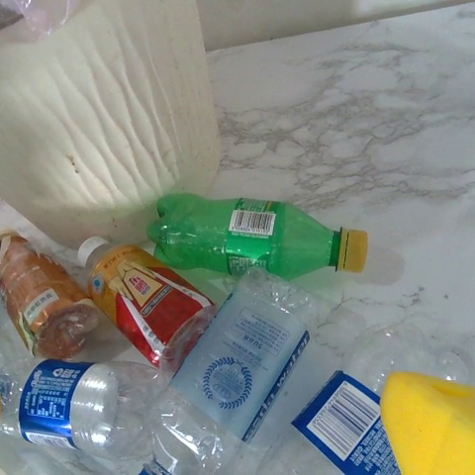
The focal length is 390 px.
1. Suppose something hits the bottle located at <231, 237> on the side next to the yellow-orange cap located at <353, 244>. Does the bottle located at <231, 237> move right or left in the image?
left
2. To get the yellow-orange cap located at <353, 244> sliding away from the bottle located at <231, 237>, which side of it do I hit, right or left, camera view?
left
